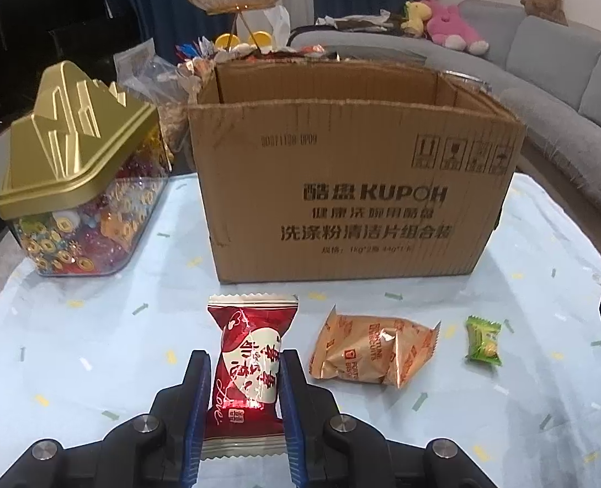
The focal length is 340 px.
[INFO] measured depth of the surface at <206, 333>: 9 in.
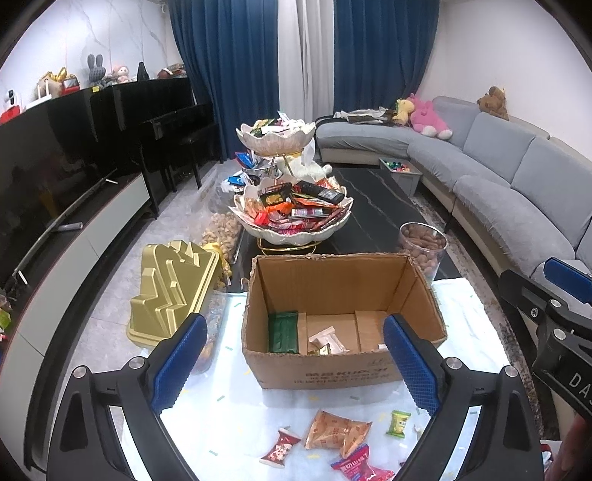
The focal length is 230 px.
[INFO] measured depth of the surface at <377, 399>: 11 in.
